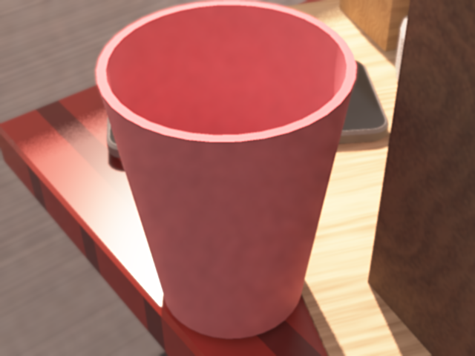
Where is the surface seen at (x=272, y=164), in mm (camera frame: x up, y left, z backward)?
(4, -10, -220)

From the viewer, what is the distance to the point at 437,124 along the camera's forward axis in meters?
0.233

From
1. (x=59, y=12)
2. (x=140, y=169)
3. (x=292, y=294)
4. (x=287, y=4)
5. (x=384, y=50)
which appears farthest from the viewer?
(x=287, y=4)

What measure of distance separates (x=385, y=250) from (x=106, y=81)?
126 mm

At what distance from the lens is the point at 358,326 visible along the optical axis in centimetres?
29.3

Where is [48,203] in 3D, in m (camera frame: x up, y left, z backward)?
(-0.013, 0.095, -0.375)

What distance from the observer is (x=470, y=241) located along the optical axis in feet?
0.779

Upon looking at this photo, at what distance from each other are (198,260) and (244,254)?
17mm

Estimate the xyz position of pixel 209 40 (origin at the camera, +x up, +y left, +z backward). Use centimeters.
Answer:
(5.1, 1.0, -27.7)

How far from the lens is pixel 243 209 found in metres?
0.232

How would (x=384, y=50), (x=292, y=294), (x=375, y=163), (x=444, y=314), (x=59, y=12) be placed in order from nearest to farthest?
(x=444, y=314)
(x=292, y=294)
(x=375, y=163)
(x=384, y=50)
(x=59, y=12)

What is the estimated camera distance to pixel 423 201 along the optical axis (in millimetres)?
254

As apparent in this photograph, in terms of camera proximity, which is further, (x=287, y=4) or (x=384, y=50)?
(x=287, y=4)

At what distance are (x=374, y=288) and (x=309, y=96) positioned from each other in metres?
0.087

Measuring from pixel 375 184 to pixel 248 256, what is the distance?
12.4 centimetres

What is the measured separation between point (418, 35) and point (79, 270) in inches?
27.21

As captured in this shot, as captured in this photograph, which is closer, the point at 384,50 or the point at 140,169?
the point at 140,169

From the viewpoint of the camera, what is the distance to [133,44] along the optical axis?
259 millimetres

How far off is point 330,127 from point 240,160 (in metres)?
0.032

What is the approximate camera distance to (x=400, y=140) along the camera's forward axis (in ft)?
0.835

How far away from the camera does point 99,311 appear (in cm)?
92.1

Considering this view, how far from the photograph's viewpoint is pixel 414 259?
271 mm
